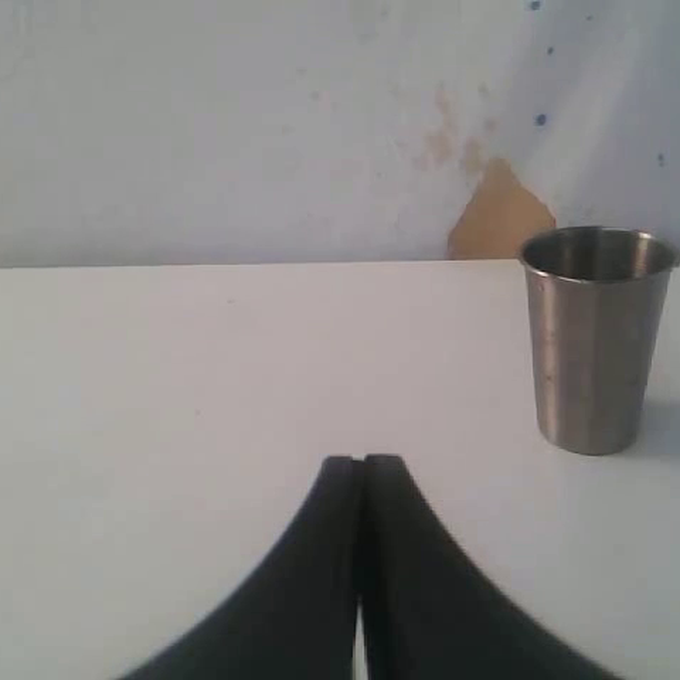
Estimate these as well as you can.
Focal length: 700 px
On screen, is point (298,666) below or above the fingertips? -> In the image, point (298,666) is below the fingertips.
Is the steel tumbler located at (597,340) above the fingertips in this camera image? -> Yes.
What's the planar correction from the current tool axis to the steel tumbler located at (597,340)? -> To center the steel tumbler located at (597,340) on the tool axis, the gripper moves 13.6 cm right and 8.1 cm down.
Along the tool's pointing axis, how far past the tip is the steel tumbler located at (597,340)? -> Roughly 25.8 cm ahead of the tips.
